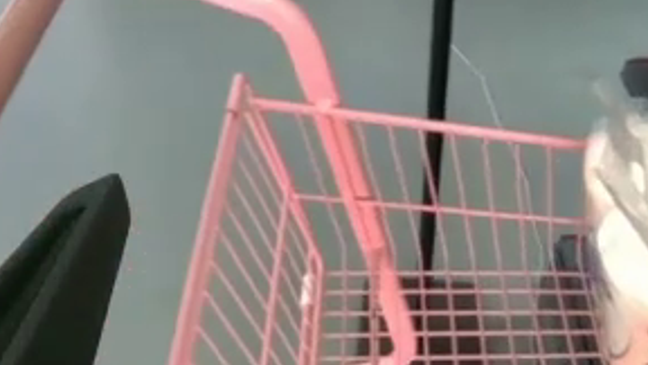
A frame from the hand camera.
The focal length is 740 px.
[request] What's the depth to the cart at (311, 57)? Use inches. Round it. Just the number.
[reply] 24
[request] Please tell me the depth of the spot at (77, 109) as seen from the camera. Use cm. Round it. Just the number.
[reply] 183
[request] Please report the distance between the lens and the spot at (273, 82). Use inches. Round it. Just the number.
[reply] 74
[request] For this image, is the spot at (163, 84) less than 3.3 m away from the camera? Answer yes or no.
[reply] yes
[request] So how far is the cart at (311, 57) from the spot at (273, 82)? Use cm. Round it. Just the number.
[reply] 130
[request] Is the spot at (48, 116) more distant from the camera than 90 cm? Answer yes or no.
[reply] yes
